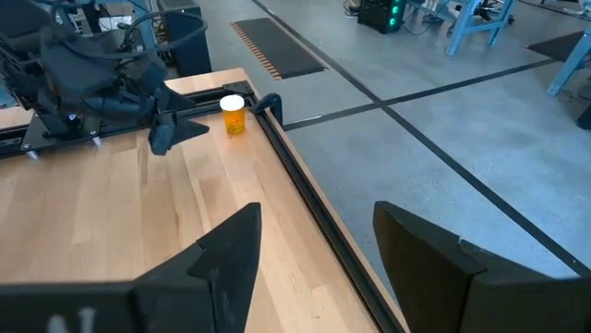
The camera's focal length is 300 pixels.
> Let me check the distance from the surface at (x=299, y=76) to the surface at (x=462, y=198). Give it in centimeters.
About 144.9 centimeters
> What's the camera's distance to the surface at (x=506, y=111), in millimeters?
About 1939 millimeters
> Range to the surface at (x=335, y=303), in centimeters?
About 36.4 centimeters
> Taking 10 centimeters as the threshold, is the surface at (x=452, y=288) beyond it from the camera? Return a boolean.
False
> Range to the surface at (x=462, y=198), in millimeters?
About 1447 millimeters
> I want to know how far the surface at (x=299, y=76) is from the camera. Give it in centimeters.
About 232.1 centimeters
